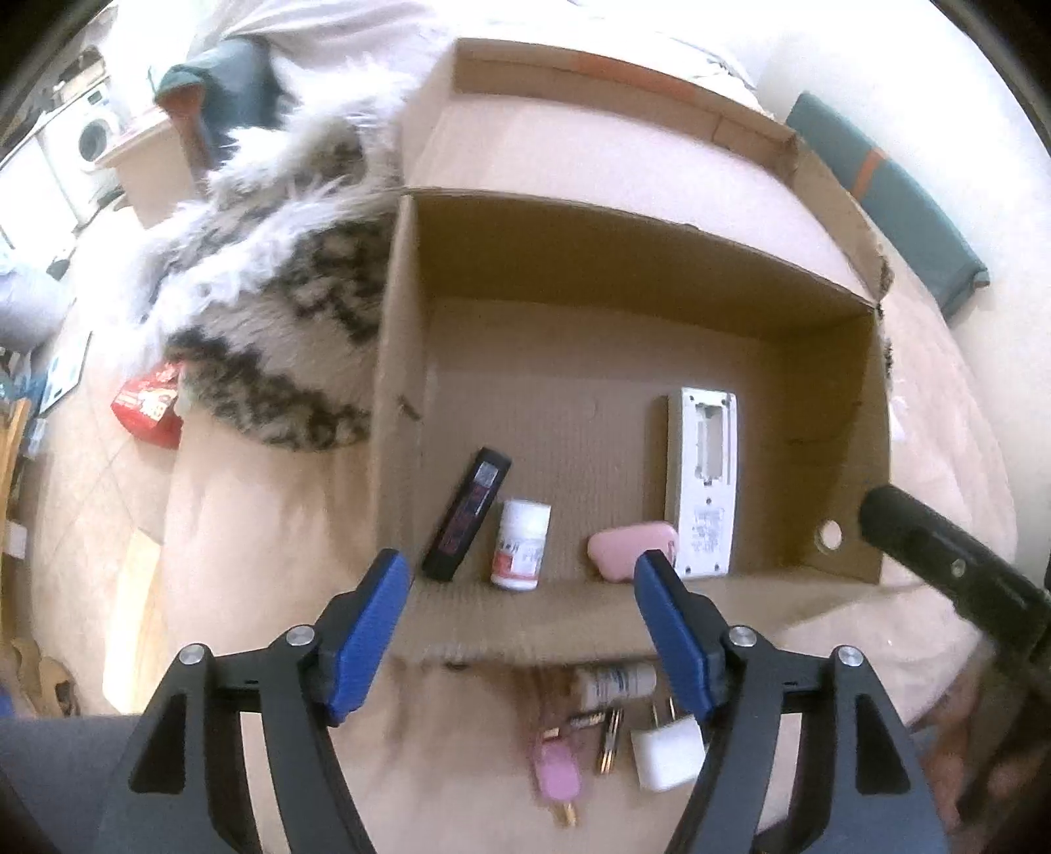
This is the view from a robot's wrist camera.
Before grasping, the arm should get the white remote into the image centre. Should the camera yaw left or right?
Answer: right
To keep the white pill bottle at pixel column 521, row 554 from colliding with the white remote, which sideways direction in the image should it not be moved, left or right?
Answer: right
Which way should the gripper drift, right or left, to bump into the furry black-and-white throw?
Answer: left
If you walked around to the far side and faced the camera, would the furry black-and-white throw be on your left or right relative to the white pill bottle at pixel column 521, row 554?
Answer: right
